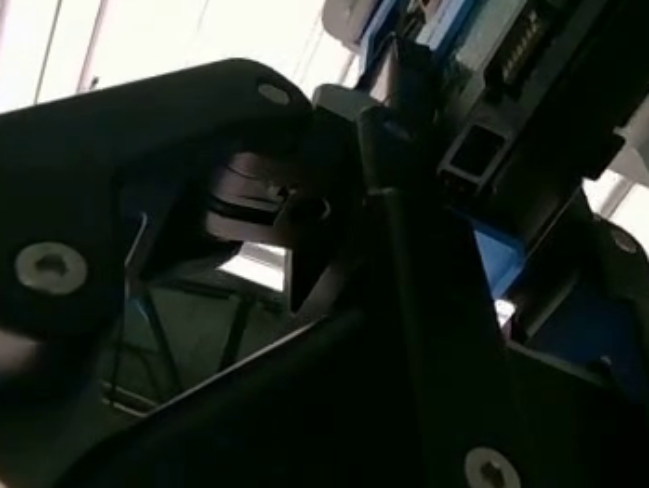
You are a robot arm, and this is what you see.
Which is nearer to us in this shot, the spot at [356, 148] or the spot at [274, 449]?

the spot at [274, 449]

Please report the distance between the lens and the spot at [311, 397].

about 7.7 cm

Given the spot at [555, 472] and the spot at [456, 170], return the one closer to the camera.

the spot at [555, 472]

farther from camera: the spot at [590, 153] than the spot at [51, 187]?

yes

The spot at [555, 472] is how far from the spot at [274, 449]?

about 2.9 cm

